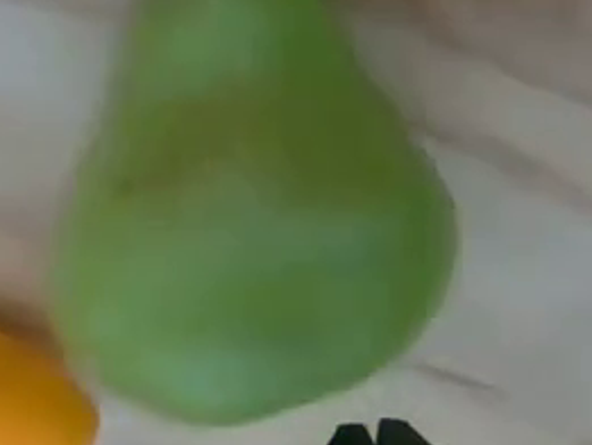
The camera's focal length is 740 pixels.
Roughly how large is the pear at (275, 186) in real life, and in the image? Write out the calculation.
Actual size ≈ 7.6 cm
Opposite edges: (195, 423), (335, 12)
Size in the image = sqrt((335 - 195)^2 + (423 - 12)^2) = 434 px
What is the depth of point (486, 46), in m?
0.15
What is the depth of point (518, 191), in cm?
16.9
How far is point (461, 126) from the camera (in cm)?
16.1
